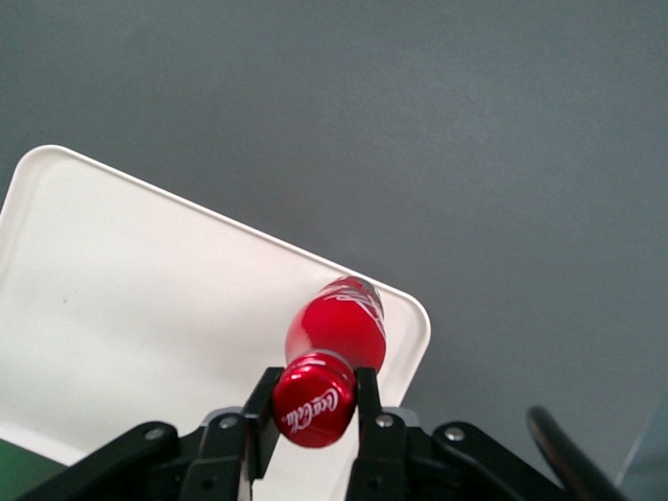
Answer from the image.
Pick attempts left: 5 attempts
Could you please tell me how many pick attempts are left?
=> There are 5 attempts left.
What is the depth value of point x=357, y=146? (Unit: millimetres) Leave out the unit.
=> 334
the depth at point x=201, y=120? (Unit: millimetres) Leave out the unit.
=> 332
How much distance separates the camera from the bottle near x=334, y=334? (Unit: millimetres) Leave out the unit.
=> 167
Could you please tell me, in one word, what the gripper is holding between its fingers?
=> Bottle
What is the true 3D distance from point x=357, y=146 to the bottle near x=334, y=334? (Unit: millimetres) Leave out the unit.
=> 207
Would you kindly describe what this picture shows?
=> A black gripper is holding a red Coca-Cola bottle by its cap over a white tray on a grey surface.
